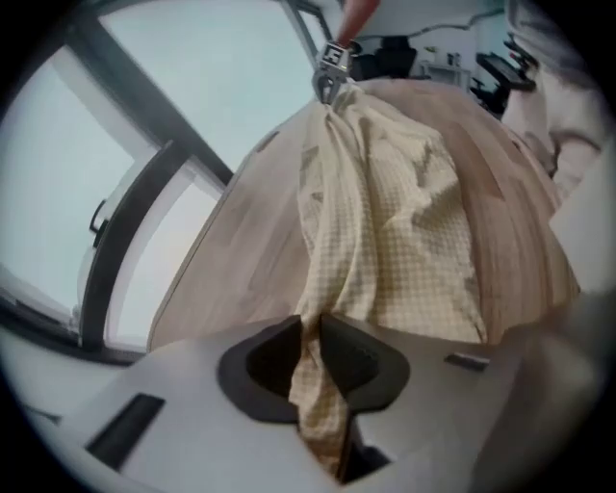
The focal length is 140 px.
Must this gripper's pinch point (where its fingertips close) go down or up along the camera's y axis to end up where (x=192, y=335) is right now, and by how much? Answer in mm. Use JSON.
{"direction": "down", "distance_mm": 91}

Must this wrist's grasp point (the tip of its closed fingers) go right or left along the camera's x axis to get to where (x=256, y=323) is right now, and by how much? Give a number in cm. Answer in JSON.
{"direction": "left", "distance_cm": 6.7}

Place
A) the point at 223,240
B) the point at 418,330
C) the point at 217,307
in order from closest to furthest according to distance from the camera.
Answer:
the point at 418,330, the point at 217,307, the point at 223,240

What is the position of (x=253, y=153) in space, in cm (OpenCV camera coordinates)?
(-16.7, -27.3, 37.8)

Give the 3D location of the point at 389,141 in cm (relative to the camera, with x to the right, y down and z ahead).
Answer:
(13.4, -17.2, 19.2)

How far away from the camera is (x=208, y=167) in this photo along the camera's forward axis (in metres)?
0.467

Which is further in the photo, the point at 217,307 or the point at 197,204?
the point at 197,204

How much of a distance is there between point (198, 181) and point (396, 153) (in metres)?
0.697

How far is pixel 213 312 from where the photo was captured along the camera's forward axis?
17.4 cm

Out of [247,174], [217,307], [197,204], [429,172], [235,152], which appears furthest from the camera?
[235,152]

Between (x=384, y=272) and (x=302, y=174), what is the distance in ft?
0.657

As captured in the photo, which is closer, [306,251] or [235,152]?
[306,251]

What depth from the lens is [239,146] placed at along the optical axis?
647mm

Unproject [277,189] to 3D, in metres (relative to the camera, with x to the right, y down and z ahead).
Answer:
(-0.055, -0.097, 0.243)

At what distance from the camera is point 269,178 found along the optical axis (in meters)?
0.271

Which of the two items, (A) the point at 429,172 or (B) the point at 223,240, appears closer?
(A) the point at 429,172

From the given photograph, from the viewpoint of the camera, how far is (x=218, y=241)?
9.41 inches

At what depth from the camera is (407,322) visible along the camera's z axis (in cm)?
10.1

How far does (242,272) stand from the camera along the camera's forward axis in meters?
0.187

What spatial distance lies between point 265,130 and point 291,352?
105.0cm

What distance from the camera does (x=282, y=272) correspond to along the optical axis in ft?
0.543

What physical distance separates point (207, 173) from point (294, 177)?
1.615ft

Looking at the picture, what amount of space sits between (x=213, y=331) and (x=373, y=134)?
0.410 m

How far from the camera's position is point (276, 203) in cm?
22.6

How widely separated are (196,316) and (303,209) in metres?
0.236

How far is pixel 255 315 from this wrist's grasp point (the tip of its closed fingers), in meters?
0.087

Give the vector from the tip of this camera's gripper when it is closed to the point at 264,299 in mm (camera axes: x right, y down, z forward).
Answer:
(-60, 12, 48)
